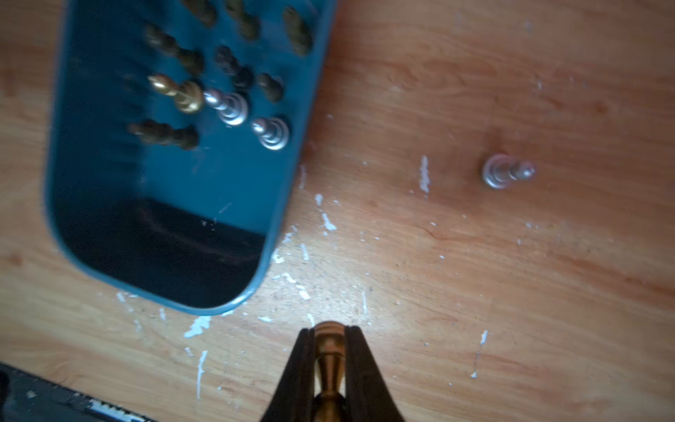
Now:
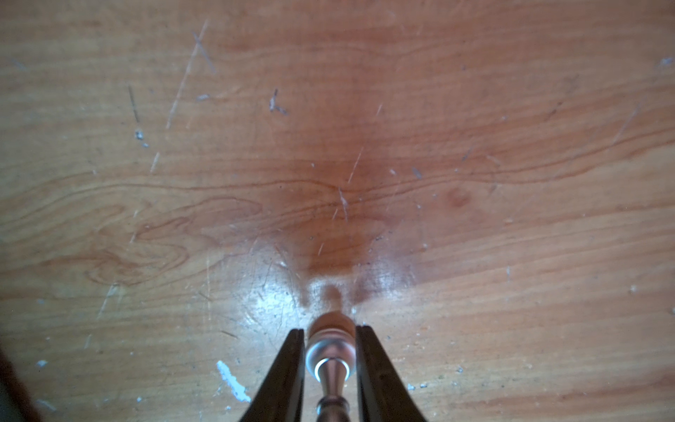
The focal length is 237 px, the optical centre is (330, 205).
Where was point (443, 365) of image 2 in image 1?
[556, 217]
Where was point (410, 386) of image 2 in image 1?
[529, 224]
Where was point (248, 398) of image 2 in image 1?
[427, 190]
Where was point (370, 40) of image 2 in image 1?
[584, 13]
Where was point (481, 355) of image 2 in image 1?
[582, 219]
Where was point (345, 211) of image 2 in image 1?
[538, 91]
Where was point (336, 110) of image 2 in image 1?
[555, 38]
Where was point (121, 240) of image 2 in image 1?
[417, 63]
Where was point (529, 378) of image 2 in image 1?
[608, 252]
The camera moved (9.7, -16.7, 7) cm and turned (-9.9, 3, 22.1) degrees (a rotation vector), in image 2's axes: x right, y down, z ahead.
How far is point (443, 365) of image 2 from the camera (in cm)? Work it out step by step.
Match in image 1: (556, 217)
Lens distortion: small, but non-square pixels can throw off triangulation
Estimated depth ≈ 12.1 cm
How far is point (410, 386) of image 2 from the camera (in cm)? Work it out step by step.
Match in image 1: (529, 224)
Lens distortion: small, but non-square pixels can throw off triangulation
Estimated depth ≈ 12.4 cm
